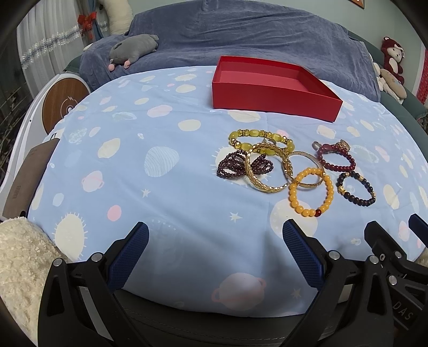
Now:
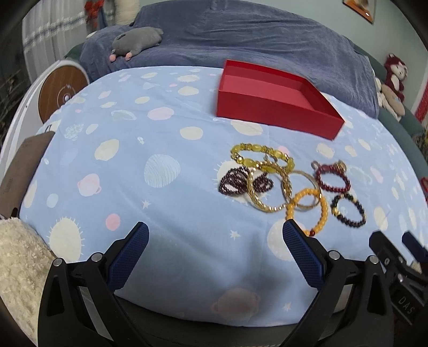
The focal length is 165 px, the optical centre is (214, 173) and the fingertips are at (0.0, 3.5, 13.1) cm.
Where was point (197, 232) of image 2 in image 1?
[195, 216]
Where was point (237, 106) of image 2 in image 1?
[233, 96]
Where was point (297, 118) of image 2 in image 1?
[295, 102]
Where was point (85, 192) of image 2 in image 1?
[89, 188]
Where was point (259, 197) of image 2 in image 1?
[258, 179]
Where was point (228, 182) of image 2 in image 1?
[226, 166]
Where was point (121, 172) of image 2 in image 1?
[123, 166]
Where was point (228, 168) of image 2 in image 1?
[226, 153]
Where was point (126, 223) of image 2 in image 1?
[127, 212]
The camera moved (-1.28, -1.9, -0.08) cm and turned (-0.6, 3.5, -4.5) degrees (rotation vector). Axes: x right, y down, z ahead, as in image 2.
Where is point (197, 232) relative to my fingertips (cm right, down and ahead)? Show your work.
Match in image 1: (195, 216)
Lens distortion: too large to triangulate
Estimated depth ≈ 14.7 cm
Right of the camera ≈ -1.6 cm
Down from the camera ≈ 5.6 cm
From the fingertips = (right, down, depth) − fingertips = (-1.6, 5.6, 14.7) − (0.0, 3.5, 13.1) = (-1.6, 2.1, 1.6) cm
Between the fingers? no
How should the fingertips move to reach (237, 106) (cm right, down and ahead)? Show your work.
Match in image 1: (233, 96)
Lens distortion: too large to triangulate
Estimated depth ≈ 24.4 cm
Right of the camera ≈ 3.7 cm
Down from the camera ≈ -10.6 cm
From the fingertips = (right, down, depth) − fingertips = (3.7, -10.6, 24.4) − (0.0, 3.5, 13.1) = (3.7, -14.1, 11.3) cm
Between the fingers? no
